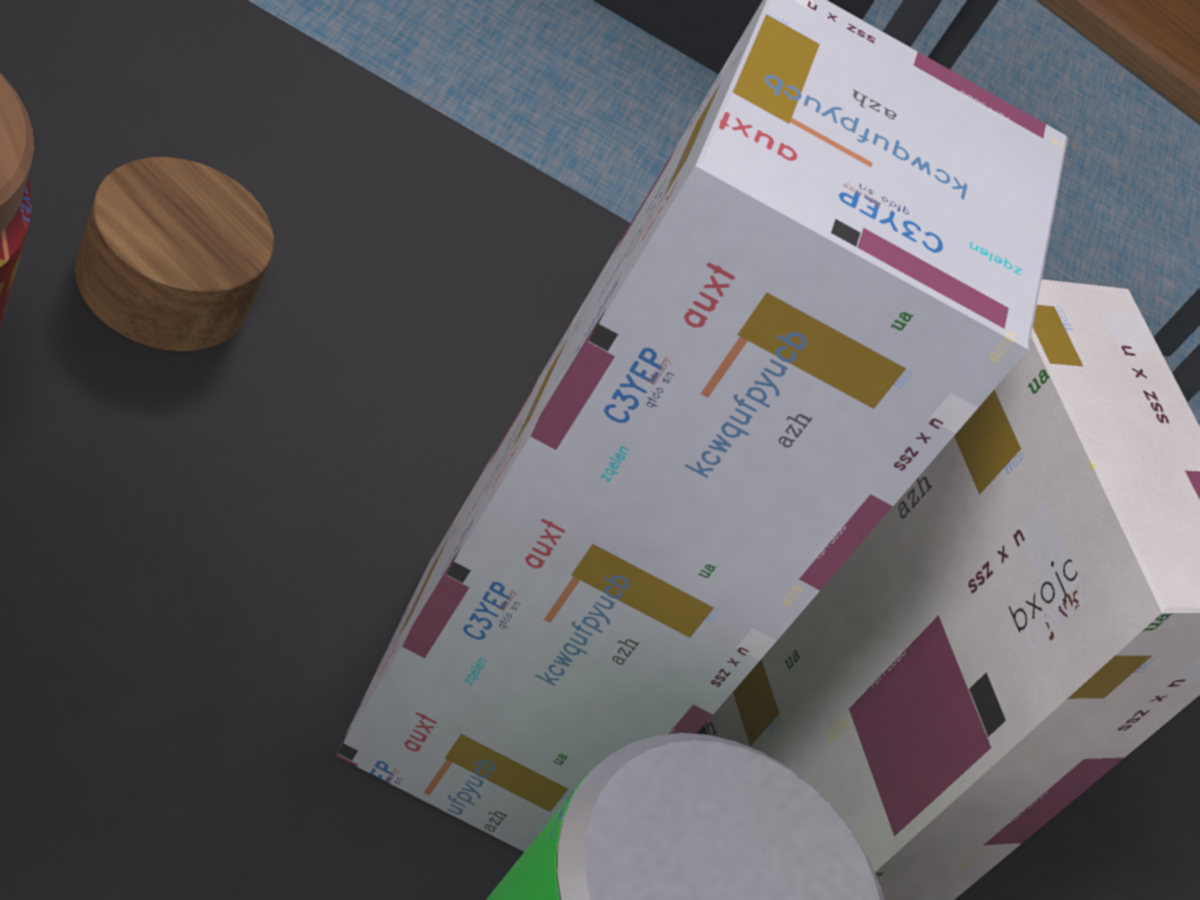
[request] From where this photo was taken, how far away is the box at (x=720, y=415)?
[reply] 380 mm from the camera.
[request] How much is the distance from pixel (x=1082, y=713) to the box at (x=720, y=415)?
[reply] About 113 mm.
[request] Tell me how far into the scene the cylinder at (x=173, y=253) sits, measured from the camera.
[reply] I'd say 541 mm.
[request] Looking at this photo, what's the depth of pixel (x=599, y=451)?
[reply] Estimated at 396 mm.
